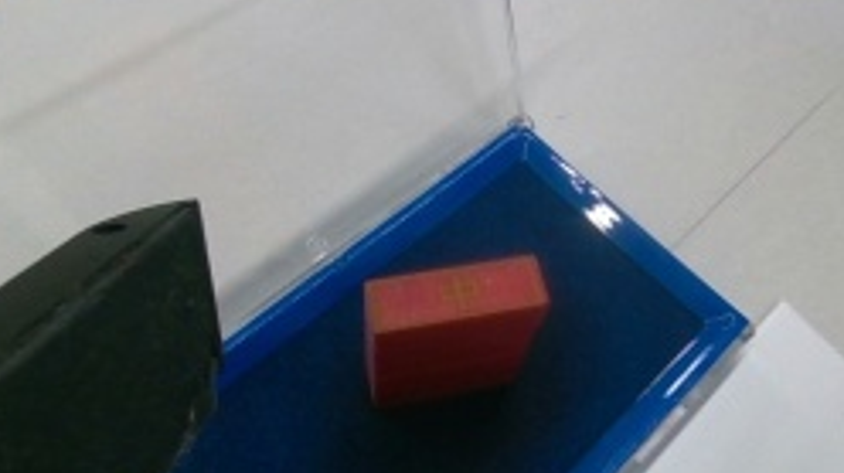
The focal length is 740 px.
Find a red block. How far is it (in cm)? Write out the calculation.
Location: (454, 324)
Edge pixels: (365, 345), (547, 315)
Span in pixels = sqrt((547 - 365)^2 + (345 - 315)^2) = 184 px
Real span ≈ 3.4 cm
Depth = focal length * real span / span in pixels = 740 * 3.4 / 184 = 13.7 cm
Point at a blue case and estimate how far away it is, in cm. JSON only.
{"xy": [641, 406], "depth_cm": 17.5}
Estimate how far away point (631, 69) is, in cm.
24.3
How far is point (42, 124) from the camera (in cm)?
19.8
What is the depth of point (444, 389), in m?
0.164
